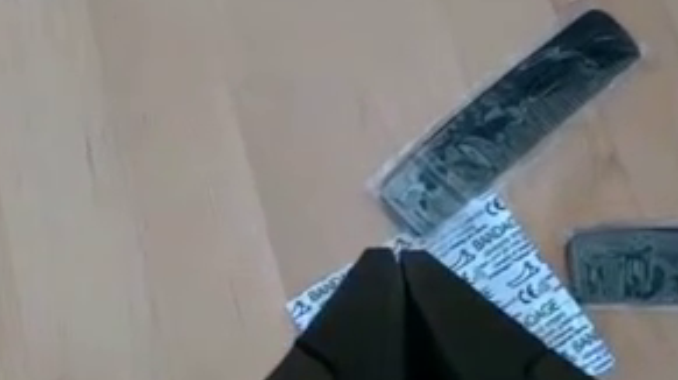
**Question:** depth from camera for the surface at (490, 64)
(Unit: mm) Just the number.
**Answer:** 309

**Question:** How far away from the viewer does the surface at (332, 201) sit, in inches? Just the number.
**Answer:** 11.4

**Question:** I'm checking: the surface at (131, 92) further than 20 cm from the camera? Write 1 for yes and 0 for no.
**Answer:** 1

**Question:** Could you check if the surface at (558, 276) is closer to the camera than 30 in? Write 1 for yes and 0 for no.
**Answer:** 1

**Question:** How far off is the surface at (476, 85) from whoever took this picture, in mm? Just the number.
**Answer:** 306

